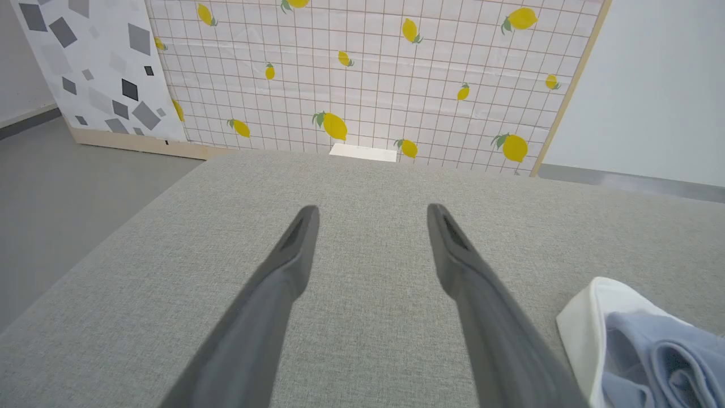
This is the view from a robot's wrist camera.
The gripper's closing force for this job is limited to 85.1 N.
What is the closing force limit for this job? 85.1 N
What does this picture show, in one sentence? It shows a gripper's view of a mostly empty grey surface, with a white container of folded cloth at one side and patterned panels at the back.
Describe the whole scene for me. Two dark, blurry gripper fingers reach over a wide grey textured surface. At the right is a white container with bluish-grey fabric in it. Behind the surface stand a white panel with a grid and yellow lemons, and another with grey diamond shapes.
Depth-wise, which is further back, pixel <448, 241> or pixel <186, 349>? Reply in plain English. Between pixel <448, 241> and pixel <186, 349>, the one lying at greater depth is pixel <186, 349>.
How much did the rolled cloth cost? The photo can't tell me what the cloth cost.
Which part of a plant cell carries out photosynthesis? The chloroplast
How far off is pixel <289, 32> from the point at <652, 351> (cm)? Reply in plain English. The point at <652, 351> and pixel <289, 32> sit about 94.1 cm from each other.
